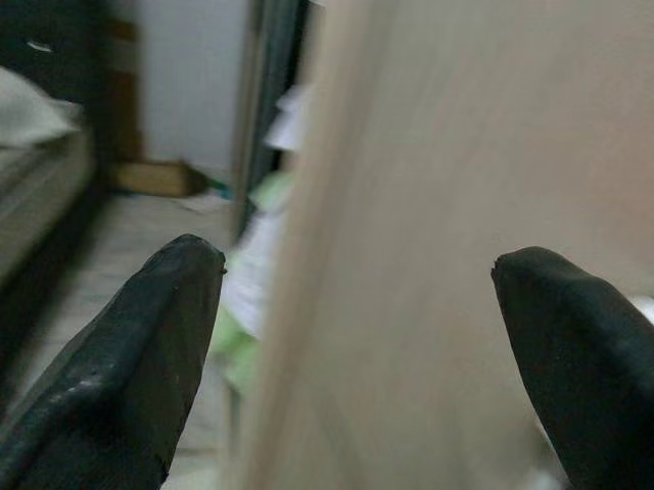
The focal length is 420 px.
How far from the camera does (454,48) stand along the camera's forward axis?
0.564 ft

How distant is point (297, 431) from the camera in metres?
0.310

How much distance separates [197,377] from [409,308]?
0.185 meters

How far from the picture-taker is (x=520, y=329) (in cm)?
9.0

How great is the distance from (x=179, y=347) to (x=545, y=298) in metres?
0.067

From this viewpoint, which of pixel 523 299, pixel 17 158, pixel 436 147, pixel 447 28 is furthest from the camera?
pixel 17 158

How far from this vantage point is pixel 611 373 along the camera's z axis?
0.208 feet

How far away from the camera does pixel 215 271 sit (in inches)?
3.67

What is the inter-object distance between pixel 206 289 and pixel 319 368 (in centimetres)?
20.2

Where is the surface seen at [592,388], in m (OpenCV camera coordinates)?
(0.043, 0.024, 0.068)

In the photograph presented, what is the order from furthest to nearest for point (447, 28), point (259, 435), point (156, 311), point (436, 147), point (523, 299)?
point (259, 435)
point (436, 147)
point (447, 28)
point (523, 299)
point (156, 311)

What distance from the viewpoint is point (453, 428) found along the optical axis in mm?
336

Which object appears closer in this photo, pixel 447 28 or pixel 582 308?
pixel 582 308

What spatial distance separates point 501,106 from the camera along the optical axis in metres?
0.189

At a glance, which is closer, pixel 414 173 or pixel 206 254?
pixel 206 254

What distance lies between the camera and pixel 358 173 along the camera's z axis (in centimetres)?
20.0

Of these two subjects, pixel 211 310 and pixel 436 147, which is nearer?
pixel 211 310

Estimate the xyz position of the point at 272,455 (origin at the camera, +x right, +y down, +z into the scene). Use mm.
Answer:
(-42, 165, 321)

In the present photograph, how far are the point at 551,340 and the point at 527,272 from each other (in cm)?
1.4

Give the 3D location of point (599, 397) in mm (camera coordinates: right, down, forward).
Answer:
(43, 25, 66)

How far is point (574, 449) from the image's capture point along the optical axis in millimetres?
72

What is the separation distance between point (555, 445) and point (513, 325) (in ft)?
0.082

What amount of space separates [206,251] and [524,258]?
68 mm
